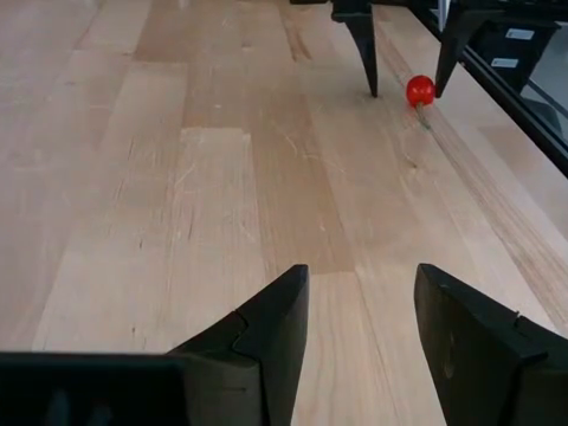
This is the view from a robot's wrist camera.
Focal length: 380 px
Looking at this photo, is the point at [492, 231] or the point at [466, 148] farther from where the picture was taken? Return JSON.
=> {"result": "point at [466, 148]"}
How far off is the point at [286, 374] from whoever took this picture, in inches? Return JSON.
=> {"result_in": 3.3}
Quick one: depth of the point at [40, 176], in inches? Return JSON.
=> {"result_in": 8.9}
does the point at [543, 282] sit further than 10 inches away from the lens
Return JSON.
=> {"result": false}
Looking at this photo, what's the depth of the point at [375, 305], in inches? Return JSON.
=> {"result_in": 7.1}
Camera distance of the point at [536, 337], in inches? Return JSON.
=> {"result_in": 2.4}
